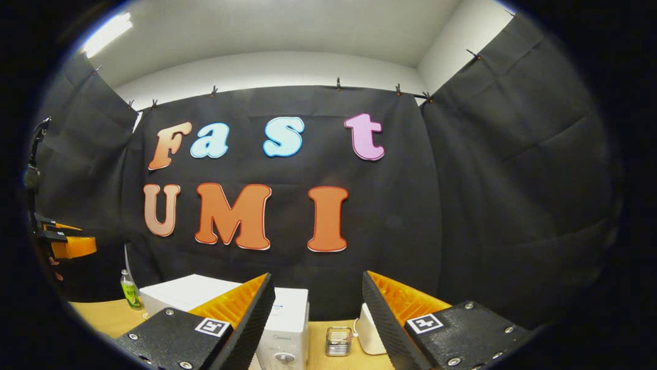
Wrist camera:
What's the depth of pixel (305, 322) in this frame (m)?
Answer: about 0.313 m
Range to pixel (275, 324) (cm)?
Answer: about 28.0 cm
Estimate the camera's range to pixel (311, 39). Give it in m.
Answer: about 1.586 m
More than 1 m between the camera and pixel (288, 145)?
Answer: no
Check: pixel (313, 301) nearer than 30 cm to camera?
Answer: no
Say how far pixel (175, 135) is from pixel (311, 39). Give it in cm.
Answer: about 181.2 cm
